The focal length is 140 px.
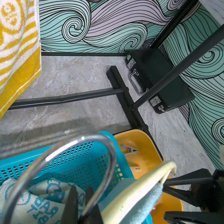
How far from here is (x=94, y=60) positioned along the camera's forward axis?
0.617 m

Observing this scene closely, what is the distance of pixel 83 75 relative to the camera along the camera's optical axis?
54.6 cm

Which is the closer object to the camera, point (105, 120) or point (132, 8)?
point (105, 120)

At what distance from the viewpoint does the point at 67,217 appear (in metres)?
0.063

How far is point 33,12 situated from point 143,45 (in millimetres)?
688

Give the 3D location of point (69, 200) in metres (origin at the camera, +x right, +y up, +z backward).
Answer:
(-0.024, -0.047, -0.074)

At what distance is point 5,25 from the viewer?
0.142 metres

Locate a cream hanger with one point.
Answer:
(132, 189)

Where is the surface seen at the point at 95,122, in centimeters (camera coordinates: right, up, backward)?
(-6.0, -3.4, -47.7)

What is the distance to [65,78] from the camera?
0.493 m

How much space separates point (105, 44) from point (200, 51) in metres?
0.415

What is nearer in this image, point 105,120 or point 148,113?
point 105,120

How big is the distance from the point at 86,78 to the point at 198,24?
0.526 metres

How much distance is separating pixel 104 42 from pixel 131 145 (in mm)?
450

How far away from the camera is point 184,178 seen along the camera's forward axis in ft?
0.828

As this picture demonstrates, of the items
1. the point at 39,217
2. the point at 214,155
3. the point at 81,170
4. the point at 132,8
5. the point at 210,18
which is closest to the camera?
the point at 39,217

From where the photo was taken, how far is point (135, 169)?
460 mm

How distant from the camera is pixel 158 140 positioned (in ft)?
1.899
